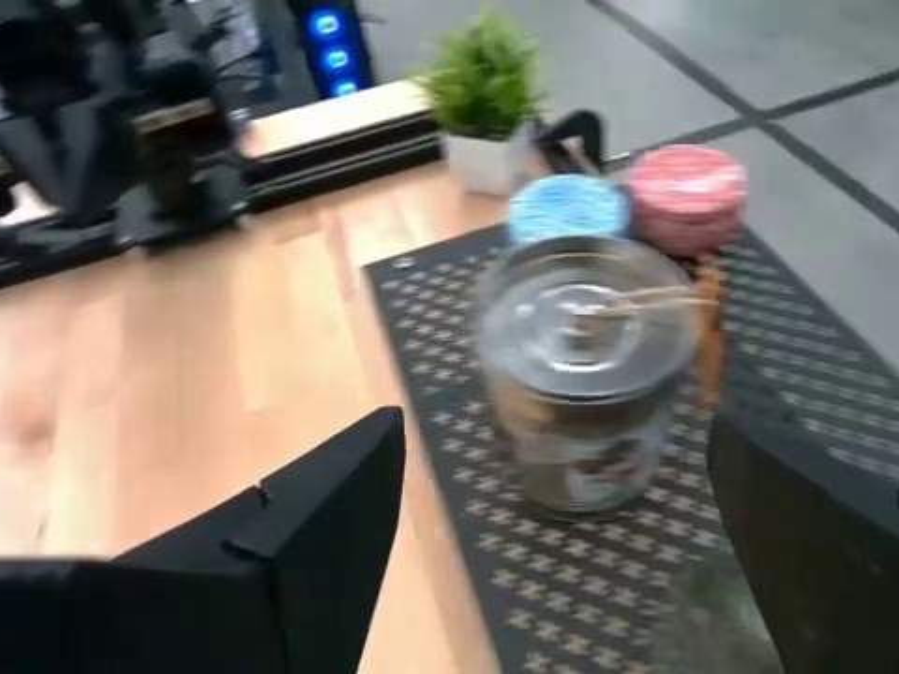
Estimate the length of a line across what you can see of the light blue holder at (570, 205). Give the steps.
Actual size ≈ 6.1 cm
Edges: (508, 212), (626, 203)
Size in the image = sqrt((626 - 508)^2 + (212 - 203)^2) = 118 px
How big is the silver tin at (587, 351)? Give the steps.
Actual size ≈ 10.5 cm
Edges: (587, 236), (587, 512)
Size in the image = 512 - 236 = 276 px
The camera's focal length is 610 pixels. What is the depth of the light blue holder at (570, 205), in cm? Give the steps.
Depth = focal length * actual size / size in the image = 610 * 6.1 / 118 = 31.5 cm
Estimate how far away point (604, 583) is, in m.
0.232
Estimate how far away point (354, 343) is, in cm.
49.8
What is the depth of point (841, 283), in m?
1.572
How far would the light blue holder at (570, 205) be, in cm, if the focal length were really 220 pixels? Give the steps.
Depth = focal length * actual size / size in the image = 220 * 6.1 / 118 = 11.4 cm
